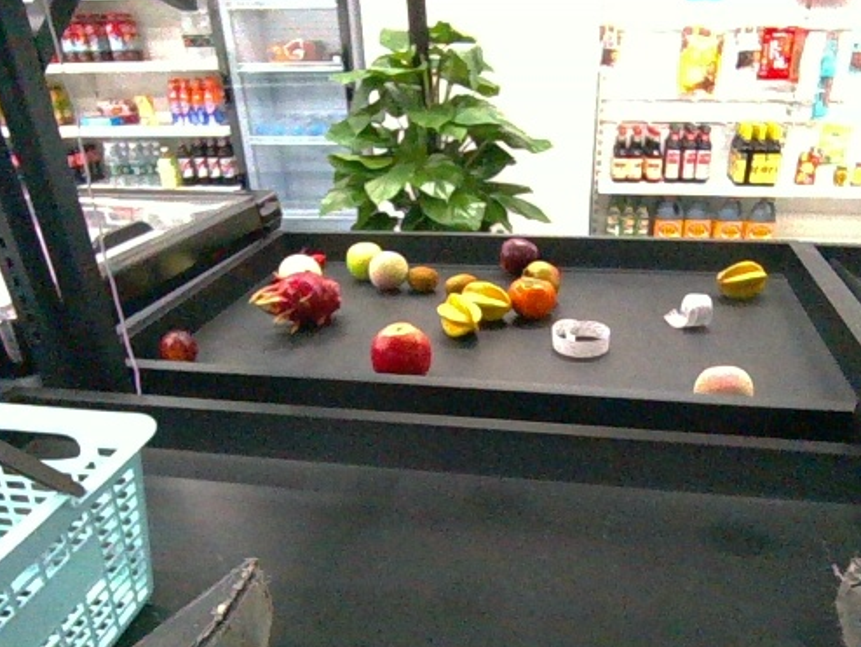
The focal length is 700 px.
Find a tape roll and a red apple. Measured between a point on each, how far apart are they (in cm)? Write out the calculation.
Tape roll: pixel (579, 340), depth: about 113.9 cm
Red apple: pixel (401, 346), depth: about 103.6 cm
Gap in the image plane: about 28.0 cm
Depth gap = 113.9 - 103.6 = 10.3 cm
Total distance = sqrt(gap in the image plane^2 + depth gap^2) = sqrt(28.0^2 + 10.3^2) = 29.8 cm
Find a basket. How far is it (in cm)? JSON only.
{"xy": [40, 585], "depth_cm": 50.3}
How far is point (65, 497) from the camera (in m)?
0.508
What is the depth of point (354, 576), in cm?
70.3
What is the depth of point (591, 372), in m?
1.075
